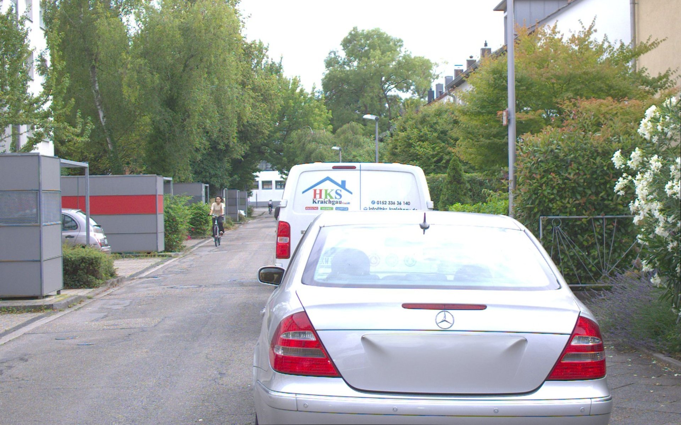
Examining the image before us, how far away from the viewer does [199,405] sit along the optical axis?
9.01 metres

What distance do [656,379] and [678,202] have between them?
140cm

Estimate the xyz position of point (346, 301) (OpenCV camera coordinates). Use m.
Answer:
(0.04, 0.43, 5.68)

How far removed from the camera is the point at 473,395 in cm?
548

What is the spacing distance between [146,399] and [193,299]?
31.0ft

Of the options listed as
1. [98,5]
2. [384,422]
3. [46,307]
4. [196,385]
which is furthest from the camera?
[98,5]

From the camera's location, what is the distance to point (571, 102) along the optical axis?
59.3ft

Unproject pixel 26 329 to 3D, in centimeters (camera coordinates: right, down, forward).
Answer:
(-390, 150, 1518)

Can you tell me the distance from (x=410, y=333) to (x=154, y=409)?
12.8 ft

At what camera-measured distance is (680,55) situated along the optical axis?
867 inches

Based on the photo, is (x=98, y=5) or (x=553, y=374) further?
(x=98, y=5)

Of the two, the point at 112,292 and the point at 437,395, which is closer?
the point at 437,395

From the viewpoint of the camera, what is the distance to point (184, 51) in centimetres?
4830

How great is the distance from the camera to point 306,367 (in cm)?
550

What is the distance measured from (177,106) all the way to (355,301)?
4569 cm

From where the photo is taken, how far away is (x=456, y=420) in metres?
5.35

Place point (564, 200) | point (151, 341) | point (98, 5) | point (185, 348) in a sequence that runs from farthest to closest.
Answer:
1. point (98, 5)
2. point (564, 200)
3. point (151, 341)
4. point (185, 348)

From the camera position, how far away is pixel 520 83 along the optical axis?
62.5 feet

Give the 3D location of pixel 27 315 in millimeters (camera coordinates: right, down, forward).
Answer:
(-4455, 1532, 17448)

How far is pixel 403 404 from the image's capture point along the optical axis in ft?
17.9

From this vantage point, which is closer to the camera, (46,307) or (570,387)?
(570,387)

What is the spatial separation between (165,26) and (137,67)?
1899mm

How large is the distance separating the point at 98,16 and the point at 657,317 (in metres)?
41.9
